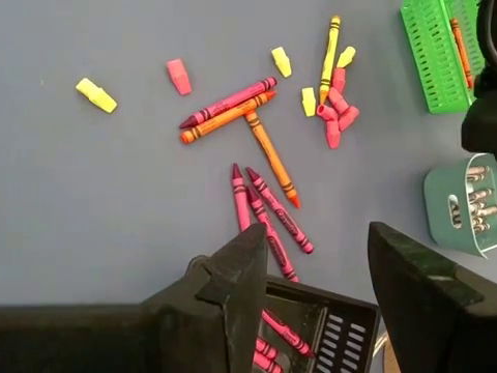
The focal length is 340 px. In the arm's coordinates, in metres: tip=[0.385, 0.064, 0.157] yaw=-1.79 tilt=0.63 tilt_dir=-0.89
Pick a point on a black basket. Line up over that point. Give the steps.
Black basket: pixel (313, 332)
Spot straight below the gripper: (211, 234)
Error right in the picture ≈ 0.088 m
Error up in the picture ≈ -0.082 m
Picture right, in the arm's axes = (cos(yaw), sin(yaw)) = (cos(-1.79), sin(-1.79)) = (-0.217, -0.976)
Picture up, in the arm's axes = (-sin(yaw), cos(yaw)) = (0.976, -0.217)
Move = error right · picture right + error up · picture up = 0.088 · (-0.217, -0.976) + (-0.082) · (0.976, -0.217) = (-0.099, -0.068) m
New position = tip + move = (0.385, 0.064) + (-0.099, -0.068) = (0.286, -0.004) m
Distance to move = √((-0.099)² + (-0.068)²) = 0.120 m
Lined up to begin with (within 0.02 m)? 0.120 ≥ 0.02, so no
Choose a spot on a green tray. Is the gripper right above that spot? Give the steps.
Green tray: pixel (435, 52)
Spot straight below the gripper: (211, 234)
Error right in the picture ≈ 0.221 m
Error up in the picture ≈ 0.188 m
Picture right, in the arm's axes = (cos(yaw), sin(yaw)) = (cos(-1.79), sin(-1.79)) = (-0.217, -0.976)
Picture up, in the arm's axes = (-sin(yaw), cos(yaw)) = (0.976, -0.217)
Move = error right · picture right + error up · picture up = 0.221 · (-0.217, -0.976) + 0.188 · (0.976, -0.217) = (0.136, -0.256) m
New position = tip + move = (0.385, 0.064) + (0.136, -0.256) = (0.521, -0.192) m
Distance to move = √(0.136² + (-0.256)²) = 0.290 m
Lined up (within 0.02 m)? 0.290 ≥ 0.02, so no
